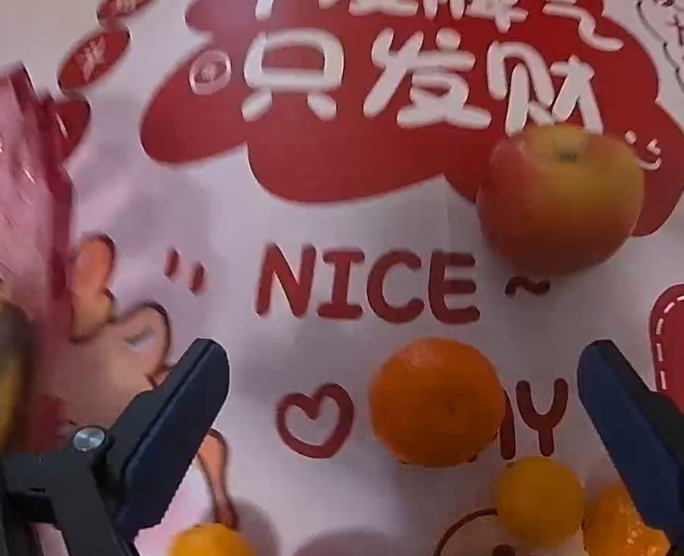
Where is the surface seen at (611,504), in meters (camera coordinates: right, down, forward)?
(0.093, 0.086, 0.129)

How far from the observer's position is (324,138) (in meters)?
0.215

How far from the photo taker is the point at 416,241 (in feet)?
0.638

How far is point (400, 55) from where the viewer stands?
235 mm

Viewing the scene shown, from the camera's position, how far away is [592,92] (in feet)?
0.735

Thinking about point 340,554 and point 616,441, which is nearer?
point 616,441

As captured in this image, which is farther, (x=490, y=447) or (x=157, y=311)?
(x=157, y=311)

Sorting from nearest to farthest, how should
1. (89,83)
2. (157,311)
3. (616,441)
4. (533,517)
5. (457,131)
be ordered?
(616,441), (533,517), (157,311), (457,131), (89,83)

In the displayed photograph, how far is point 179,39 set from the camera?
248mm

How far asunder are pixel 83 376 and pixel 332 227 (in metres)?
0.133

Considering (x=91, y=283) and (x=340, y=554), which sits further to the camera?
(x=91, y=283)

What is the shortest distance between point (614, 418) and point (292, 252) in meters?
0.143

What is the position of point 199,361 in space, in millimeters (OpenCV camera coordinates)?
(-36, 21, 109)

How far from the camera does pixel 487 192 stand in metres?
0.166

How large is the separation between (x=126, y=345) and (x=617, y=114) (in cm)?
28.6

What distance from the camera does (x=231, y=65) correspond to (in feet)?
0.776

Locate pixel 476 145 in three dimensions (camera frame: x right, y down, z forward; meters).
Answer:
(0.066, -0.065, 0.211)

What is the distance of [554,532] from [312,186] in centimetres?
17.6

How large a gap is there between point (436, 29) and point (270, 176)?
0.143m

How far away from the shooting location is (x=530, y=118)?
21.7 cm

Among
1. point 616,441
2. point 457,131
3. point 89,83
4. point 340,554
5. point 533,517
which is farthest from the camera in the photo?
point 89,83

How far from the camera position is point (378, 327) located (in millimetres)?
182

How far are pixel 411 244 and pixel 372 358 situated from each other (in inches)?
2.07
